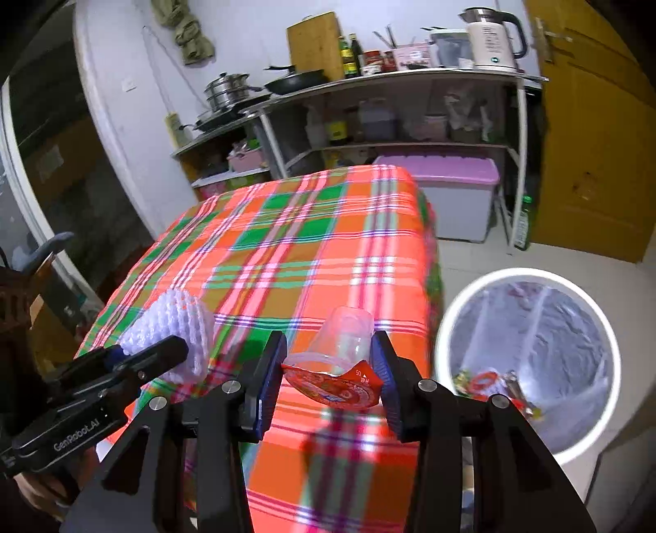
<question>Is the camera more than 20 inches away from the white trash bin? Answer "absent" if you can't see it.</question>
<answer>No.</answer>
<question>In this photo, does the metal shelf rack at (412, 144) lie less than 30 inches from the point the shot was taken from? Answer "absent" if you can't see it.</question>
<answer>No.</answer>
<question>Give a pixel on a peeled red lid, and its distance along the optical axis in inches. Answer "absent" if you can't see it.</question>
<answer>(335, 388), 3.9 inches</answer>
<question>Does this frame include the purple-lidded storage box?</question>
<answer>Yes.</answer>
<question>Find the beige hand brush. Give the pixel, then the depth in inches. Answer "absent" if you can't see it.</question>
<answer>absent</answer>
